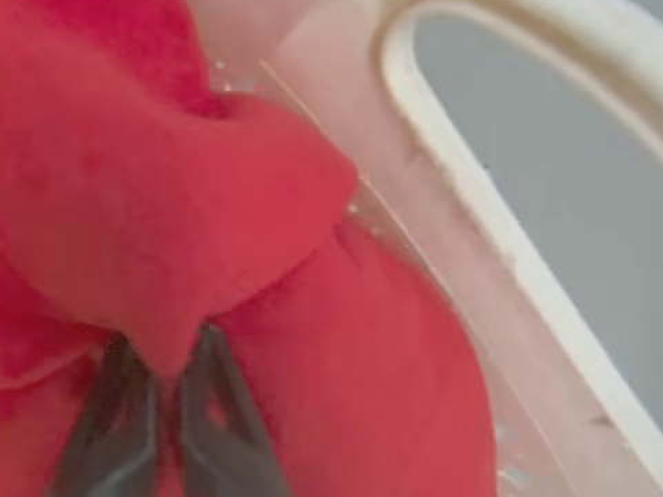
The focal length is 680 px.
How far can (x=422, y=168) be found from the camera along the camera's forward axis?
0.143m

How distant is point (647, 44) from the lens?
10.6 cm

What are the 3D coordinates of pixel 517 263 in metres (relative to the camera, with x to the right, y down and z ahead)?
(0.035, 0.003, 0.143)

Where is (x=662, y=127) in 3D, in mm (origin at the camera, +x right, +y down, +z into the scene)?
(45, -16, 107)

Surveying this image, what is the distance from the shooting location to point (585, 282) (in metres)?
0.304

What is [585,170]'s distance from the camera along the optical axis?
31.1 cm

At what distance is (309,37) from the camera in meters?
0.136

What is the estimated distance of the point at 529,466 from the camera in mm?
171

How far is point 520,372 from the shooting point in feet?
0.521

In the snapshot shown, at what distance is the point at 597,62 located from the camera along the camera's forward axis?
4.28 inches

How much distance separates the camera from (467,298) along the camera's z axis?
158mm
